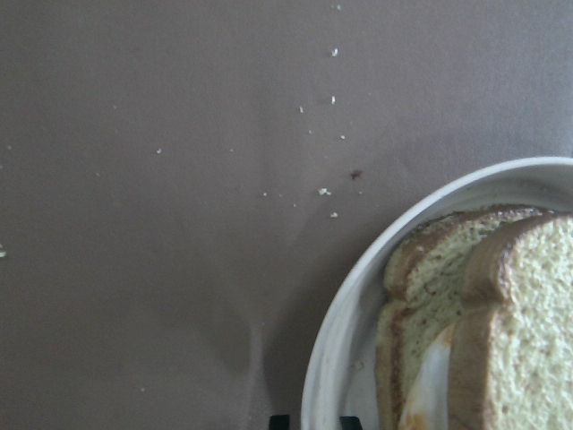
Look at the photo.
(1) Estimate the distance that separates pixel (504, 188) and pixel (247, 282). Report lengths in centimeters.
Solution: About 11.6 centimetres.
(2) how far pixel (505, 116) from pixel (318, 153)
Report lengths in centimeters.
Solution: About 8.9 centimetres.
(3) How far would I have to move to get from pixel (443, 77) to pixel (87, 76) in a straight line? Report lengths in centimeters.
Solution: About 14.5 centimetres.
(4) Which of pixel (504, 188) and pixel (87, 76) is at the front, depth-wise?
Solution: Pixel (87, 76).
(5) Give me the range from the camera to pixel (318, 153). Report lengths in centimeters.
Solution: About 17.3 centimetres.
